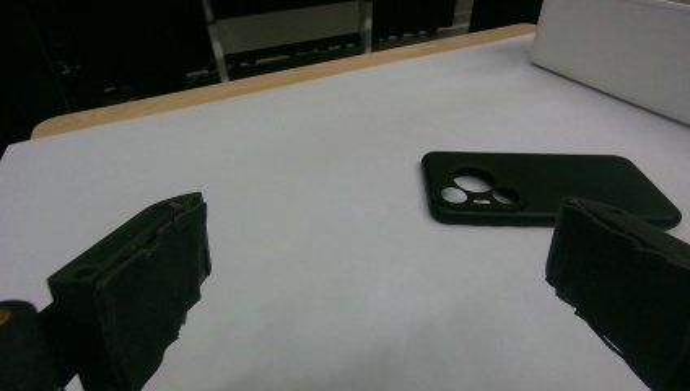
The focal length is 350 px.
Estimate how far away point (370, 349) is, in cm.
17.4
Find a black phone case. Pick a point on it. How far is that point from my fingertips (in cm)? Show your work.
Where the fingertips would meet: pixel (375, 219), depth ~ 11.4 cm
Black phone case: pixel (532, 180), depth ~ 25.9 cm
Ahead = object depth - fingertip depth = 25.9 - 11.4 = 14.5 cm
Right of the fingertips ~ 12.9 cm
Down from the fingertips ~ -1.9 cm
Distance = sqrt(ahead**2 + right**2 + down**2) = sqrt(14.5**2 + 12.9**2 + (-1.9)**2) = 19.5 cm
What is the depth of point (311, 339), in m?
0.179
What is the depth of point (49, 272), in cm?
21.3
